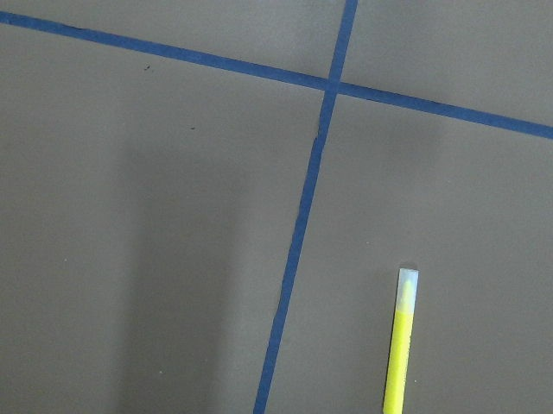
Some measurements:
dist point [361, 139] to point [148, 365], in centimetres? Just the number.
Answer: 27.4
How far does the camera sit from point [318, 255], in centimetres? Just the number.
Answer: 34.7
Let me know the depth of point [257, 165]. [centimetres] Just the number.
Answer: 34.5
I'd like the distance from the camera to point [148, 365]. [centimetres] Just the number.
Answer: 35.5
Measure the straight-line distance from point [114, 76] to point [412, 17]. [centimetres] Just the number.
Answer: 25.9
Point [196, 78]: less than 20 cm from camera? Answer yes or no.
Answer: No
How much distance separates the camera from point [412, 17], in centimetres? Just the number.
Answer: 33.7
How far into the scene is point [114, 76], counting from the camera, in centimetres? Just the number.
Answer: 34.5
